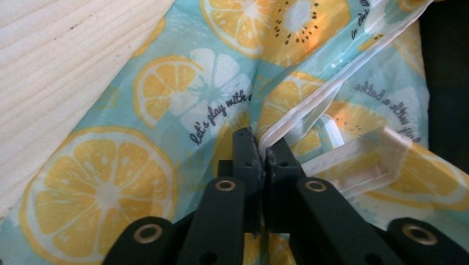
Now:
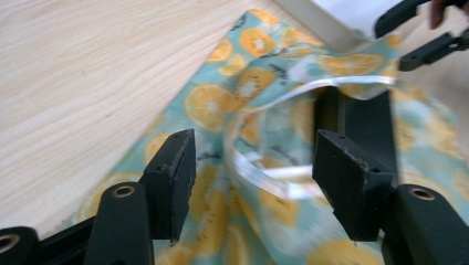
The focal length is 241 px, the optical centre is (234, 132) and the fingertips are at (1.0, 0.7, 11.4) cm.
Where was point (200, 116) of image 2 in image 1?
[230, 26]
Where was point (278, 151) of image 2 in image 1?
[365, 93]
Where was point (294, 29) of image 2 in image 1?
out of view
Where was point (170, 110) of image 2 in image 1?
[178, 13]
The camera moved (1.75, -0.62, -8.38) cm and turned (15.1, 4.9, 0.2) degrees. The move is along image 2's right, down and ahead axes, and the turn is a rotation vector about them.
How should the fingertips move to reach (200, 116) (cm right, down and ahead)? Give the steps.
In image 1: (230, 26)
Lens distortion: small
With the camera's turn undone = (230, 26) rotated by (-15.1, -4.9, -0.2) degrees = (210, 95)
Shift in y = 95 − 116 = -21 px
Pixels from centre = 95 − 132 = -37 px
Depth = (focal length × move down − pixels from centre × move ahead) ÷ shift = (241 × (-0.62) − (-37) × (-8.38)) ÷ (-21) = (-149.42 − 310.06) ÷ (-21) = -459.48 ÷ (-21) = 21.9 cm
Right of the camera = (x − centre x) × depth ÷ focal length = (200 − 234) × 21.9 ÷ 241 = -3.1 cm
Down from the camera = (y − centre y) × depth ÷ focal length = (116 − 132) × 21.9 ÷ 241 = -1.5 cm
Offset = (right, down, depth) − fingertips = (-3.1, -1.5, 21.9) − (1.0, 0.7, 11.4) = (-4.1, -2.2, 10.5) cm
Would the fingertips close on that exact spot? no
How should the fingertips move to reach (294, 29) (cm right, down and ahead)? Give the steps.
In image 1: out of view, so can't triangulate
Depth ≈ 30.1 cm
Right of the camera ≈ 7.6 cm
Down from the camera ≈ -13.1 cm
Offset = (right, down, depth) − fingertips = (7.6, -13.1, 30.1) − (1.0, 0.7, 11.4) = (6.6, -13.8, 18.7) cm
Would the fingertips close on that exact spot? no
